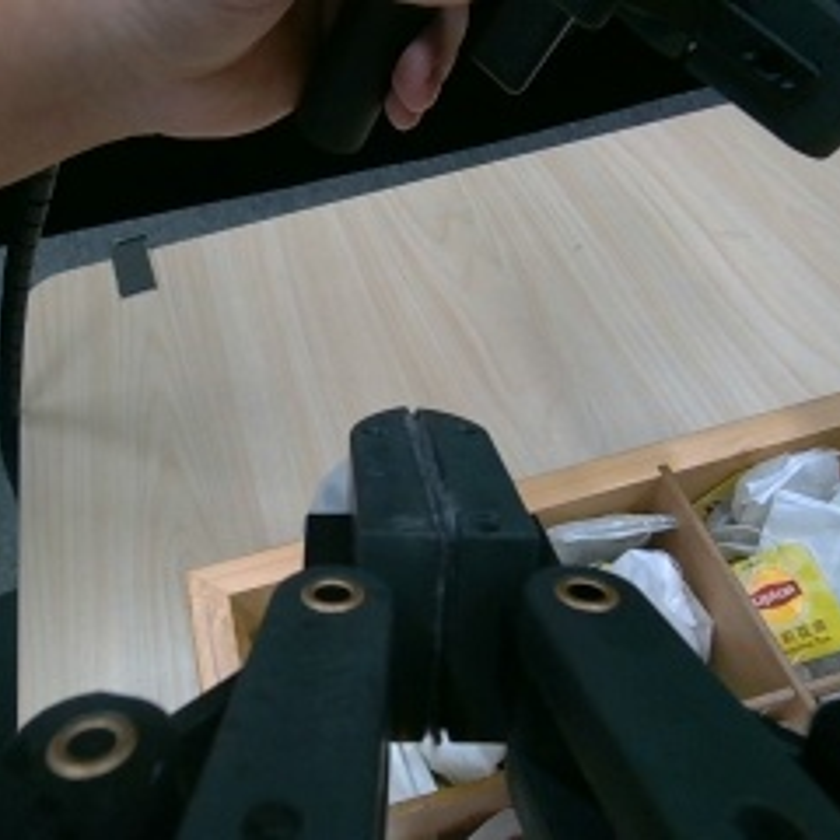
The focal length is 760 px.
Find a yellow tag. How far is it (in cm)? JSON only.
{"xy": [796, 607], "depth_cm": 21.6}
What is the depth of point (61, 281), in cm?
43.4
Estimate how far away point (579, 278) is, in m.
0.392
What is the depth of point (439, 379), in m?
0.362
